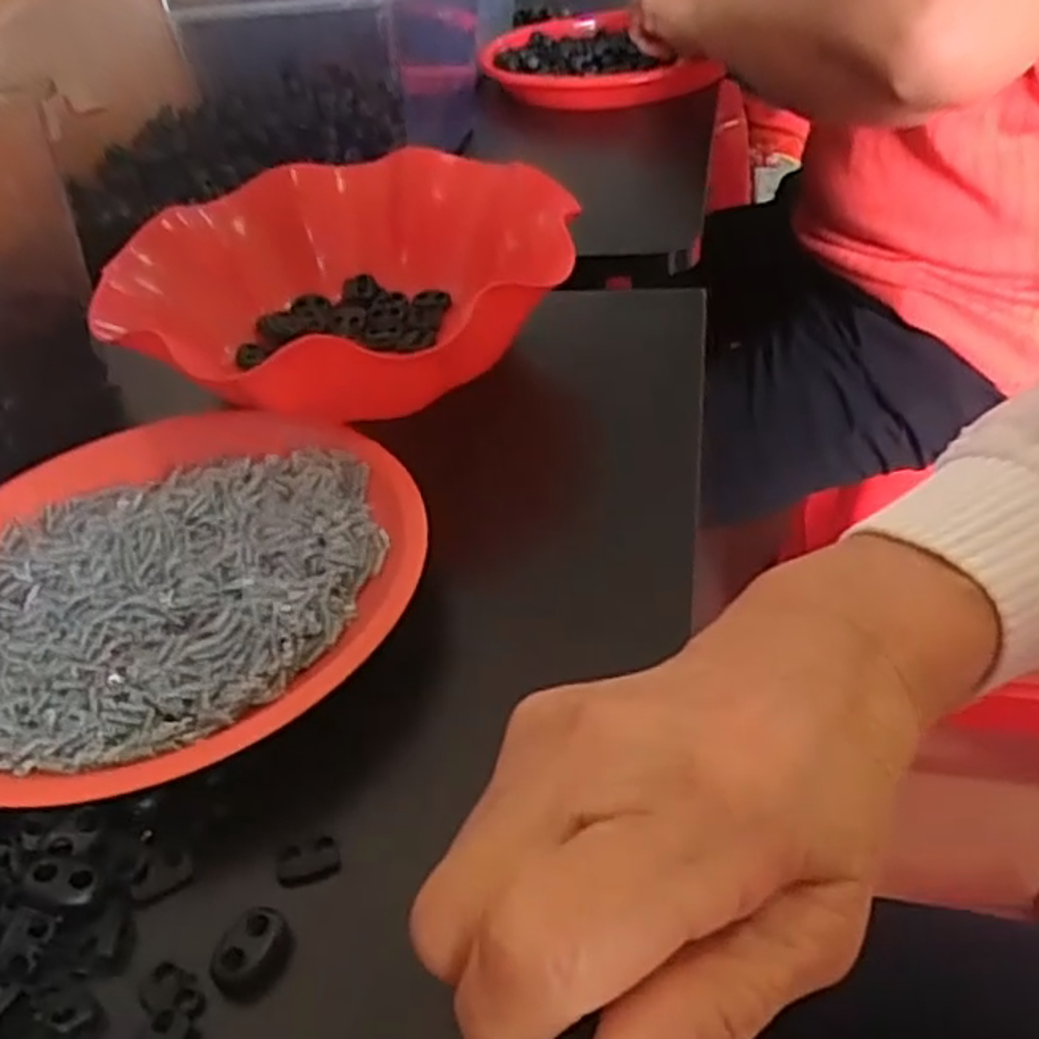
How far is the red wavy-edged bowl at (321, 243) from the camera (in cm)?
46.7
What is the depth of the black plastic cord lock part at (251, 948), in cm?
24.7
